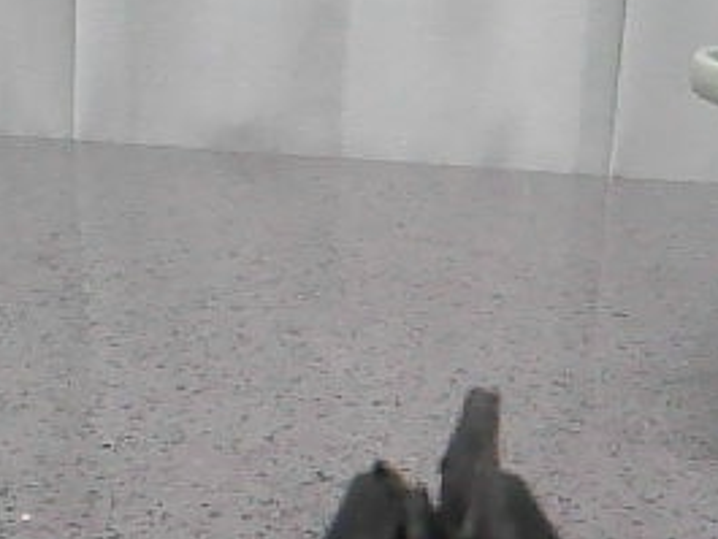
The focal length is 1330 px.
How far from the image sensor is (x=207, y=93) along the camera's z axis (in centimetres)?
78.2

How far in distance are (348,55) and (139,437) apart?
40.6 centimetres

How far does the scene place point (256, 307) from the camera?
20.83 inches

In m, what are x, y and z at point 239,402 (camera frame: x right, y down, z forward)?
(-0.039, 0.043, 0.436)

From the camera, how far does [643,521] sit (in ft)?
1.20

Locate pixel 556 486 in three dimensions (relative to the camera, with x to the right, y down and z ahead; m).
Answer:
(0.057, 0.063, 0.383)

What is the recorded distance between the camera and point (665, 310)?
544 mm

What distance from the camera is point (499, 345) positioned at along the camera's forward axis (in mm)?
495

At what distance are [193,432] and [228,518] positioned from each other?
0.06m

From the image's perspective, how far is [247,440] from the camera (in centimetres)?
40.7

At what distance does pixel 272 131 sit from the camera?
78.7 centimetres

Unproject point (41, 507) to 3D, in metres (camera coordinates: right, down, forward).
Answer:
(-0.084, 0.064, 0.364)

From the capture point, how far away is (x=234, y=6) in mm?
764

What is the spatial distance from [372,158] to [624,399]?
1.201 feet

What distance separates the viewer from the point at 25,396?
0.44m
